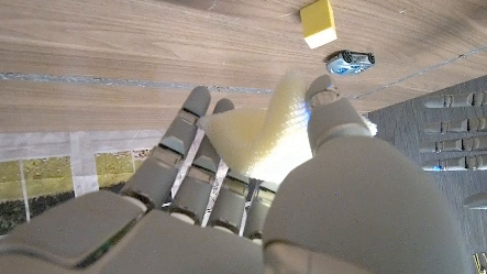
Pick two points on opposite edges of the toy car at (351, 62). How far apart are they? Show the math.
Real span ≈ 7.1 cm
Edge pixels: (324, 62), (374, 62)
Span in pixels = 374 - 324 = 50 px
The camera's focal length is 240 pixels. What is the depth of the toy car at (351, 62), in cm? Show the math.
Depth = focal length · real span / span in pixels = 240 · 7.1 / 50 = 34.1 cm
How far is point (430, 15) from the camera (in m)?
0.264
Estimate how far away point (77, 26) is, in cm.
20.0
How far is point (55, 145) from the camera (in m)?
0.467
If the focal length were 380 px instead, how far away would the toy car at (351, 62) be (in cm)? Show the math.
Depth = focal length · real span / span in pixels = 380 · 7.1 / 50 = 54.0 cm
